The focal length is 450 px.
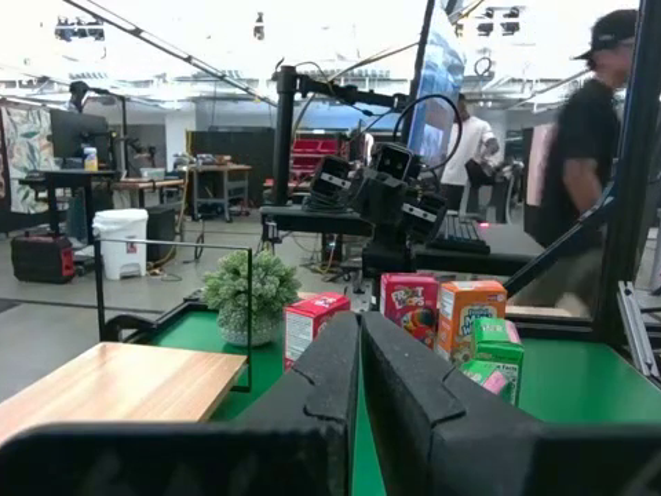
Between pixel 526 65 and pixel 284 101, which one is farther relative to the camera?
pixel 526 65

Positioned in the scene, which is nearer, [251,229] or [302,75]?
[302,75]

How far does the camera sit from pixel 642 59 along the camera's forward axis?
2.183 ft

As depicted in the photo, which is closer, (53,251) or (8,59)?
(53,251)

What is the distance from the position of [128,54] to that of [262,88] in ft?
5.234

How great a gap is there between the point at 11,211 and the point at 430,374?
262.18 inches

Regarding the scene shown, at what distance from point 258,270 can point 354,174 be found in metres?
0.193

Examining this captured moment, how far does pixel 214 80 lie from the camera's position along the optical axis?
5095 mm

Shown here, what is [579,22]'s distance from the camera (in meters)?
4.343

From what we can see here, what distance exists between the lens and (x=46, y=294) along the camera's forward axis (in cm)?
344.3

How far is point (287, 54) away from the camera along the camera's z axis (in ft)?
16.184

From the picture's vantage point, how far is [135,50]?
16.504 feet

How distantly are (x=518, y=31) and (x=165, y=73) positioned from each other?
3803 millimetres

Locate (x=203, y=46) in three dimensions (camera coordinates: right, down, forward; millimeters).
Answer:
(-1446, -2285, 5016)

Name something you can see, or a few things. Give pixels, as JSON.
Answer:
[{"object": "person", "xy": [584, 152]}]

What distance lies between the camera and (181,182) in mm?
4872

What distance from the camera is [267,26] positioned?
4898mm

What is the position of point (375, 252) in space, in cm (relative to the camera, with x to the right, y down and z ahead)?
(7.4, 0.8, 75.0)
